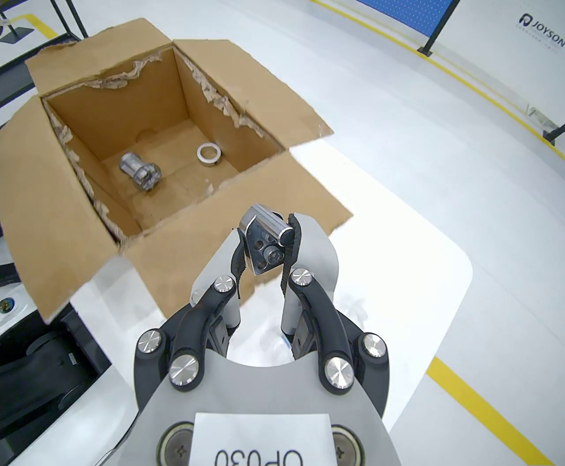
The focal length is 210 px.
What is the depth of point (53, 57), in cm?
33.7
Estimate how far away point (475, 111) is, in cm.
166.4
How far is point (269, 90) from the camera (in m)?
0.357
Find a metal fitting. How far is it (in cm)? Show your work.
Pixel: (139, 170)
Opposite edges: (125, 154), (155, 184)
Size in the image = √((155 − 125)² + (184 − 154)²) = 42 px
Real size ≈ 7.7 cm
Depth = focal length × real size ÷ size in the image = 210 × 7.7 ÷ 42 = 38.5 cm
